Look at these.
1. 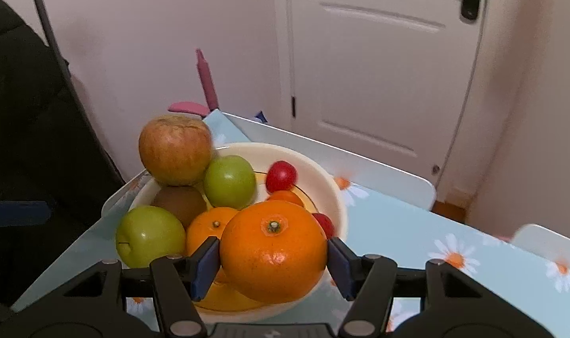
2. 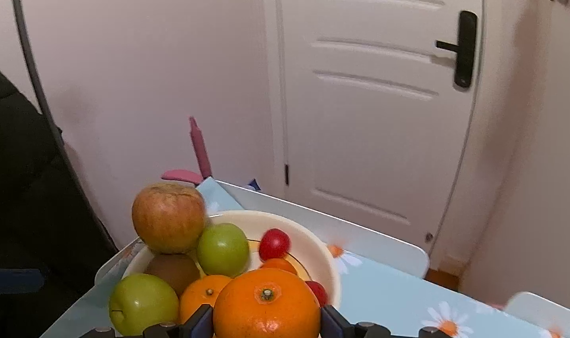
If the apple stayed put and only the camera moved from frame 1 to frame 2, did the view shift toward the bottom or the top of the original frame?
the top
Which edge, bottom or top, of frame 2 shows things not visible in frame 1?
top
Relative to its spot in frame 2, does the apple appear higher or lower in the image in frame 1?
higher
